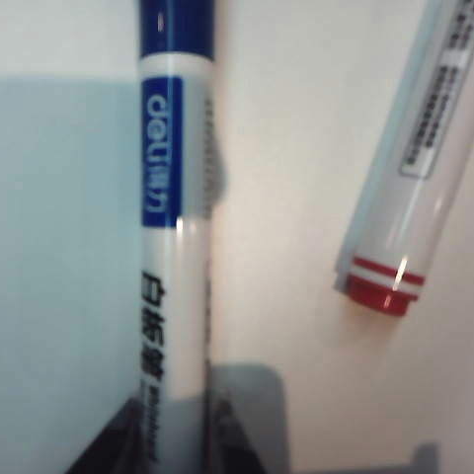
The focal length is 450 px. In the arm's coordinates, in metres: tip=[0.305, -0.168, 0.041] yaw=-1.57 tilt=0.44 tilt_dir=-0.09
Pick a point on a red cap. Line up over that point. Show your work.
Red cap: at (364, 291)
Spot straight below the gripper: (176, 418)
Gap right in the picture ≈ 0.040 m
Gap up in the picture ≈ 0.027 m
Picture right, in the arm's axes = (cos(yaw), sin(yaw)) = (cos(-1.57), sin(-1.57)) = (0.001, -1.000)
Picture up, in the arm's axes = (-sin(yaw), cos(yaw)) = (1.000, 0.001)
Move = gap right × picture right + gap up × picture up = 0.040 × (0.001, -1.000) + 0.027 × (1.000, 0.001) = (0.027, -0.040) m
Goal = tip + move = (0.305, -0.168) + (0.027, -0.040) = (0.332, -0.208) m
Distance to move = √(0.027² + (-0.040)²) = 0.048 m
Lined up to begin with (within 0.02 m)? 0.048 ≥ 0.02, so no
